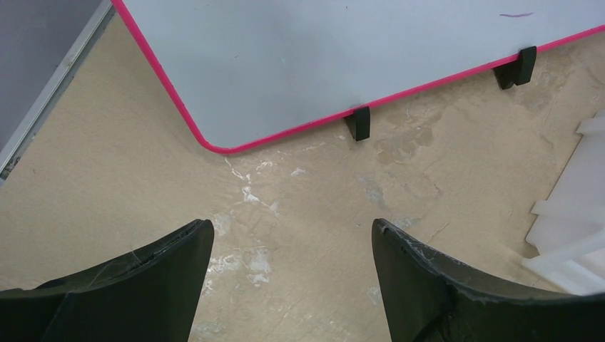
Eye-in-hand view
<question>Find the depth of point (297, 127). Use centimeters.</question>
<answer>Estimated at 25.4 centimeters.</answer>
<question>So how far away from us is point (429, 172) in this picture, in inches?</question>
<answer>That's 11.2 inches.</answer>
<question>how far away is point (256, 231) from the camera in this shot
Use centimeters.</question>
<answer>Roughly 27.7 centimeters.</answer>
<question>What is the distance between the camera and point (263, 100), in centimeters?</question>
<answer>23.0 centimeters, roughly.</answer>
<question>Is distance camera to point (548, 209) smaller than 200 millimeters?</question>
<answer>No</answer>
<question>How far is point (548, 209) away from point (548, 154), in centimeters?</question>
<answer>5.6 centimeters</answer>
